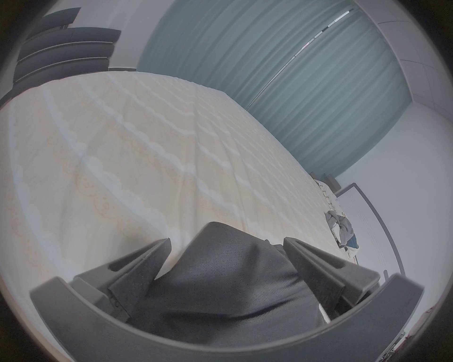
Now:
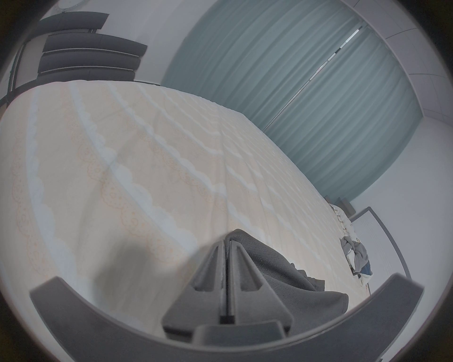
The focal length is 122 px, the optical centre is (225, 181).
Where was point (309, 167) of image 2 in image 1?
[294, 144]
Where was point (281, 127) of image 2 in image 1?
[265, 105]
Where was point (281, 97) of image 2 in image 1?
[265, 74]
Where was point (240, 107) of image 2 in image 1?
[222, 85]
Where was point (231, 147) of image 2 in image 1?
[206, 127]
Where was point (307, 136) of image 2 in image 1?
[292, 113]
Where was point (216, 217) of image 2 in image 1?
[184, 195]
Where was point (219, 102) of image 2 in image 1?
[199, 81]
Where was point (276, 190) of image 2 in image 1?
[255, 167]
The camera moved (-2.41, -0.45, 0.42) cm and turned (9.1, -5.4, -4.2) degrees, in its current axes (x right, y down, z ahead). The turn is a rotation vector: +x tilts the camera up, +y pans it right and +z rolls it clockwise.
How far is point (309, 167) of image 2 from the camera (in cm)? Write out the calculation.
In image 1: (294, 144)
Lens distortion: too large to triangulate
Depth ~ 136.2 cm
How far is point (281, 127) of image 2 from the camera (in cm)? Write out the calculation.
In image 1: (265, 105)
Lens distortion: too large to triangulate
Depth ~ 126.6 cm
